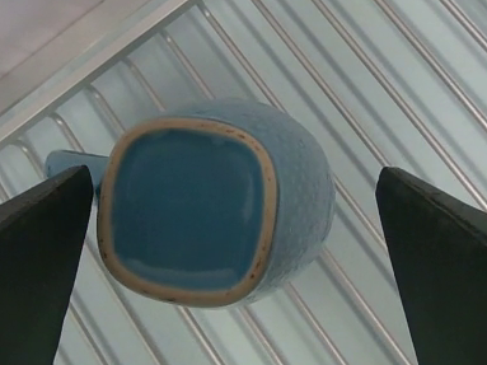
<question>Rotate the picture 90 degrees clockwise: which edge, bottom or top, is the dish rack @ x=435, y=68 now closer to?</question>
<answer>Bottom</answer>
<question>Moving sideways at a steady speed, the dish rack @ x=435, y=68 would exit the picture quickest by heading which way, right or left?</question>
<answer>Right</answer>
